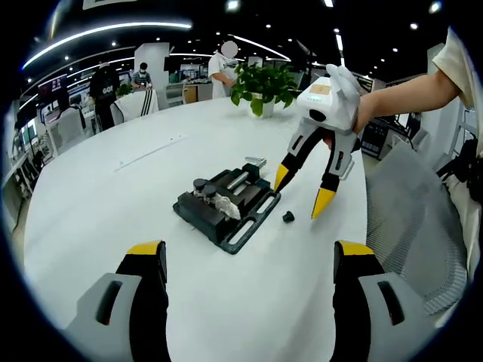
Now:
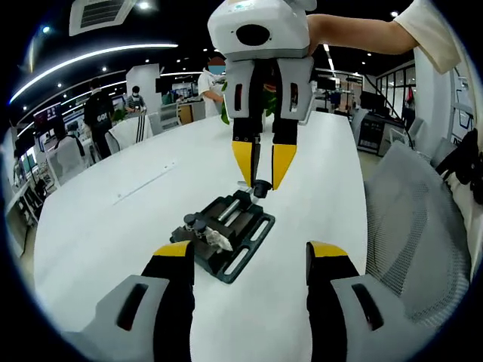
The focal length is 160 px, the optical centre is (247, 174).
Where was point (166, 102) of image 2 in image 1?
[173, 81]
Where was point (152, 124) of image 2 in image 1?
[158, 99]
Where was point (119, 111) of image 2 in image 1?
[125, 86]
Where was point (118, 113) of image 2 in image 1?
[124, 88]
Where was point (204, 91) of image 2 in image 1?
[214, 73]
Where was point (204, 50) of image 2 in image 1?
[217, 33]
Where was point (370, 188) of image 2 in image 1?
[372, 184]
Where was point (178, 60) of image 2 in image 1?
[189, 41]
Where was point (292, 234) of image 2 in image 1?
[297, 211]
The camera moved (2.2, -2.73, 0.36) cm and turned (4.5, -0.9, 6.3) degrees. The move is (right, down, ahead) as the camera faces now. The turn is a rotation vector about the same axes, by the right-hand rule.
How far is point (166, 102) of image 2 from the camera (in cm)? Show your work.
Match in image 1: (173, 81)
Lens distortion: too large to triangulate
Depth by eye: about 332.6 cm
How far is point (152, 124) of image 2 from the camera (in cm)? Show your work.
Match in image 1: (158, 99)
Lens distortion: too large to triangulate
Depth by eye: about 98.8 cm
